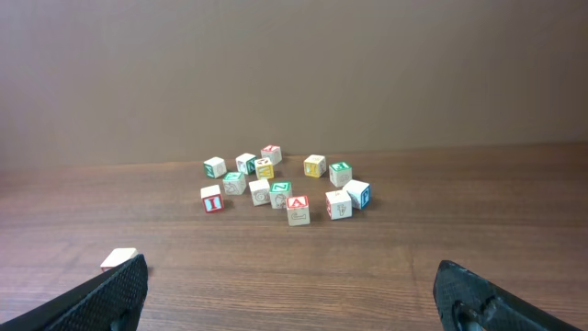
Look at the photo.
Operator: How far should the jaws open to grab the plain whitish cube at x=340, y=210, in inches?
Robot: I'd estimate 1.3 in.
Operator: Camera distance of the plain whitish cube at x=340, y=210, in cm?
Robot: Estimated at 41.8 cm.
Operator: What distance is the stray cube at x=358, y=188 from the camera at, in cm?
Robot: The camera is 43.6 cm from the stray cube at x=358, y=188.
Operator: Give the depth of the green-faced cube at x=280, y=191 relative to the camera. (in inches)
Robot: Close to 18.0 in.
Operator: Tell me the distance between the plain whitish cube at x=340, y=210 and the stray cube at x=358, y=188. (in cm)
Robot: That's roughly 4.5 cm.
